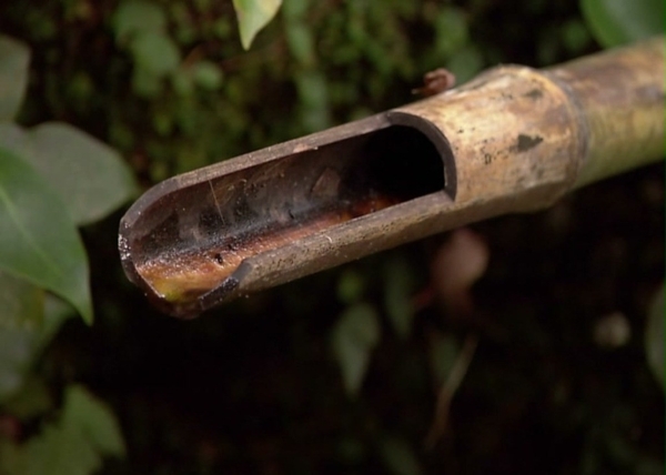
Q: the hollow bamboo half located at (394, 175), width
A rough figure will do.
A: 53 millimetres.
Q: Guess how far the bamboo opening located at (278, 206) is from the lens. A rough figure will do.
A: 603 millimetres.
